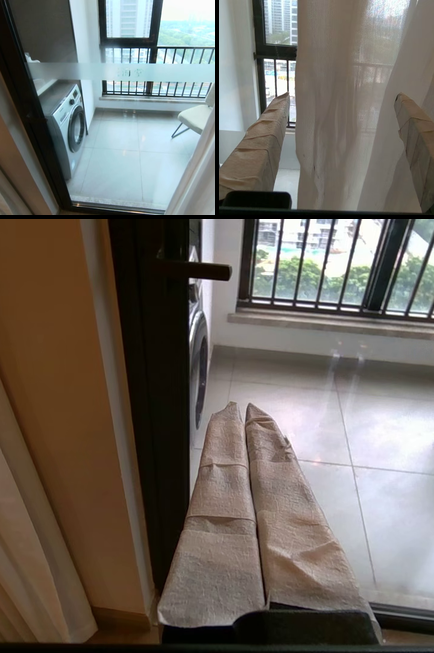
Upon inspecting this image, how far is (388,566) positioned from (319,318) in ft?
4.293

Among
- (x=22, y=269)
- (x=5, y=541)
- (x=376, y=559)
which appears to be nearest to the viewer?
(x=22, y=269)

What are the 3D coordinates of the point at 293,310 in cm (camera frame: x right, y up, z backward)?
(41.2, 67.2, -212.8)

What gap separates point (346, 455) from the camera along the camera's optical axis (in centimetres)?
169.7

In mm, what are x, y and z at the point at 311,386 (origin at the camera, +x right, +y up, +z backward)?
(484, 246, -2020)

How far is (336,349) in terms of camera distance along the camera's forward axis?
2.148 metres

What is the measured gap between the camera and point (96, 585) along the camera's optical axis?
100.6cm

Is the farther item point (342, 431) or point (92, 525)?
point (342, 431)

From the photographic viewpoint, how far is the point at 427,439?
1782 mm

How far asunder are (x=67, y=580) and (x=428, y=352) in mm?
2037

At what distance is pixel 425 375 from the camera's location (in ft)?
6.877

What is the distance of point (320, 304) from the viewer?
212.7 centimetres

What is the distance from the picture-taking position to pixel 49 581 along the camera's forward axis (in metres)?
0.793

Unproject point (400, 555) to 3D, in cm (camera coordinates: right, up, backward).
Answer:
(64.4, -42.0, -136.6)

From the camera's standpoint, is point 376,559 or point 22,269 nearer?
point 22,269

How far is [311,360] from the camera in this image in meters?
2.172

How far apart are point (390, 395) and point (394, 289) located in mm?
545

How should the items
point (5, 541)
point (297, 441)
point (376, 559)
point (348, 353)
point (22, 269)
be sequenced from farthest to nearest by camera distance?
point (348, 353)
point (297, 441)
point (376, 559)
point (5, 541)
point (22, 269)

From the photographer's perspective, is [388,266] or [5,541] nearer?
[5,541]

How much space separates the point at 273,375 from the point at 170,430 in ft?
4.565

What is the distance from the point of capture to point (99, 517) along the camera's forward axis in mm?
819

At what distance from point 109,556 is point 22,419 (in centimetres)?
41.1

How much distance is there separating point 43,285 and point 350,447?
149.0 cm
